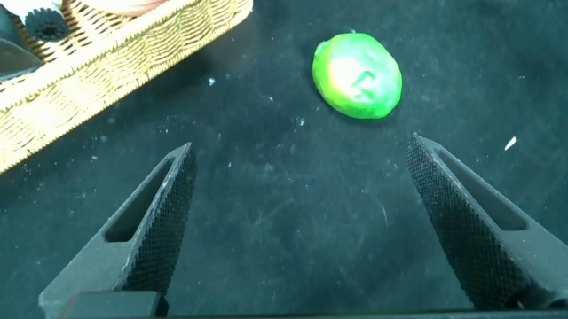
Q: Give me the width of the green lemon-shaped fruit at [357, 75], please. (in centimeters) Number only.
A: 7.5
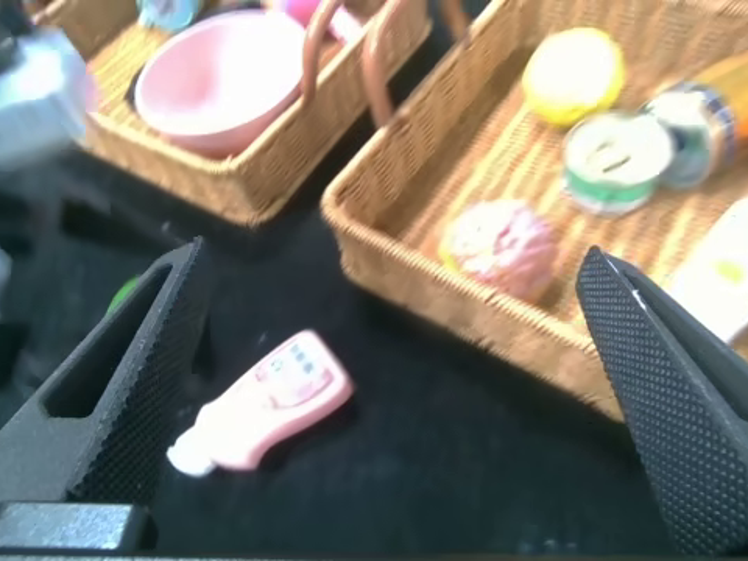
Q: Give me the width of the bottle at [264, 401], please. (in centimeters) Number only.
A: 4.7
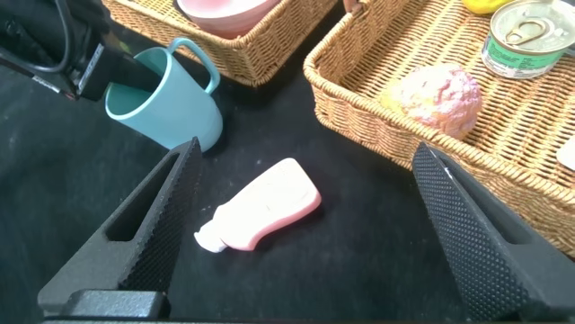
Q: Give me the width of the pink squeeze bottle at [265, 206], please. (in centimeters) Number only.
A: 4.6
